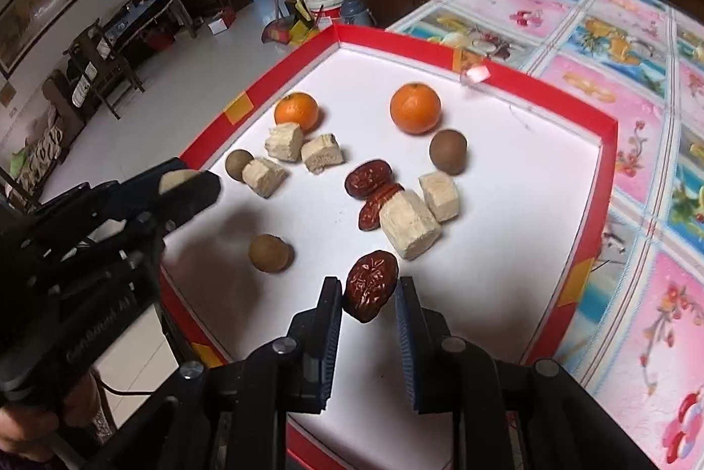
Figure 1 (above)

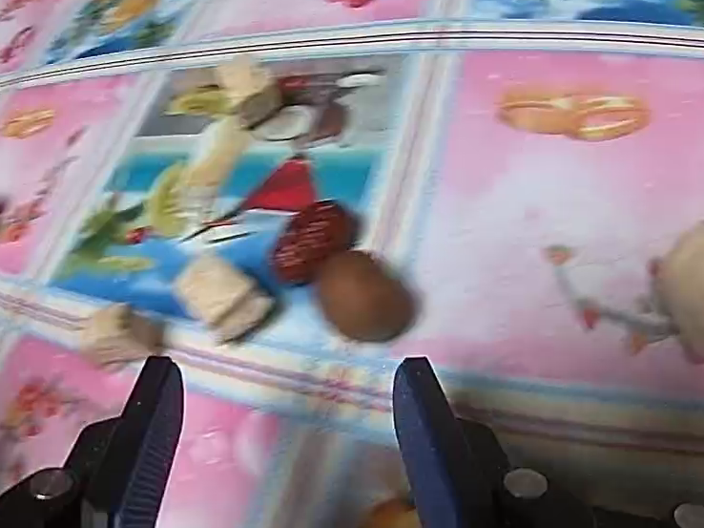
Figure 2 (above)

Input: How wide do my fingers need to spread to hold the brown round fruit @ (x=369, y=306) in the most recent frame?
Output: roughly 2.9 cm
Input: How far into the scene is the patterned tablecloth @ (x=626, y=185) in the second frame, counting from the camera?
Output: The camera is 15.8 cm from the patterned tablecloth @ (x=626, y=185) in the second frame.
